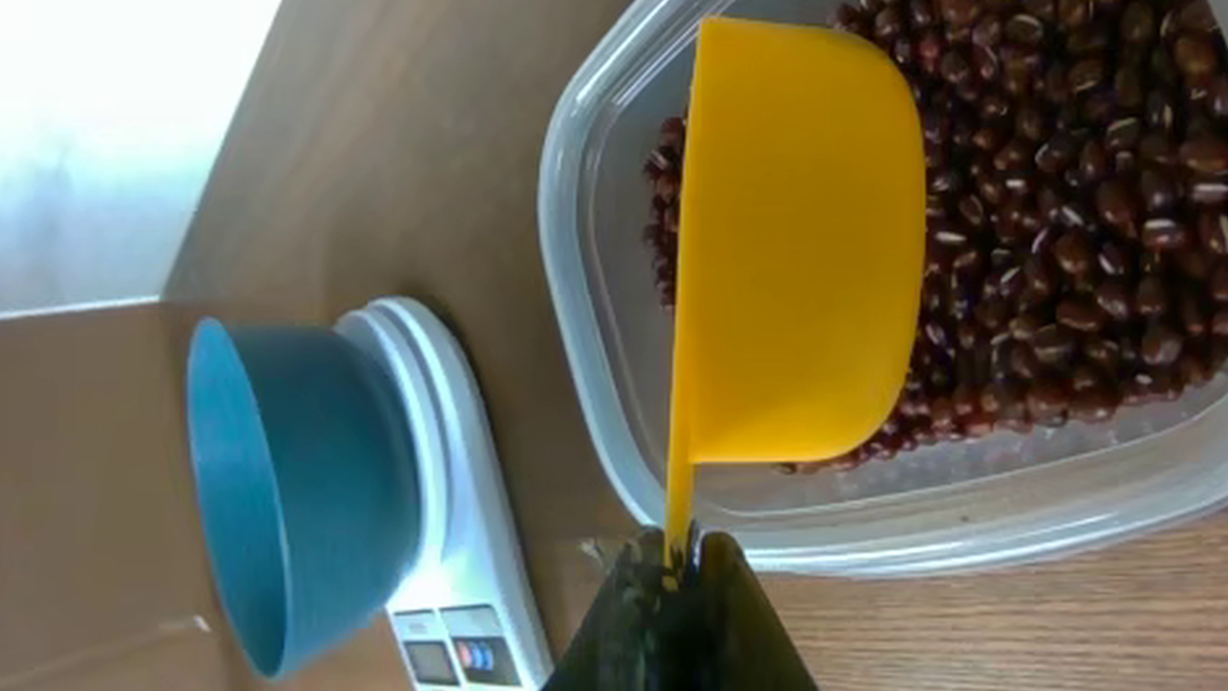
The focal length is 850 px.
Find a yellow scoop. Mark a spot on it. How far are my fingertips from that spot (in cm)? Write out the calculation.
Where the fingertips would meet: pixel (692, 572), depth ≈ 9.5 cm
Yellow scoop: pixel (801, 222), depth ≈ 10.6 cm
Forward = object depth − fingertip depth = 10.6 − 9.5 = 1.1 cm
Right of the fingertips ≈ 1.4 cm
Down from the fingertips ≈ -4.0 cm
Distance = √(forward² + right² + down²) = √(1.1² + 1.4² + (-4.0)²) = 4.4 cm
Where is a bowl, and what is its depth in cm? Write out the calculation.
Location: (303, 468)
Edges: (278, 330), (335, 643)
Size in the image = √((335 − 278)² + (643 − 330)²) = 318 px
Real size ≈ 13.9 cm
Distance from the camera = focal length × real size ÷ size in the image = 850 × 13.9 ÷ 318 = 37.2 cm
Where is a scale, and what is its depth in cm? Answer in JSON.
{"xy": [460, 603], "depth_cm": 40.4}
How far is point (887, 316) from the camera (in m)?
0.109
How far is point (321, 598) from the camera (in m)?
0.346
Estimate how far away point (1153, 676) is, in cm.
18.2
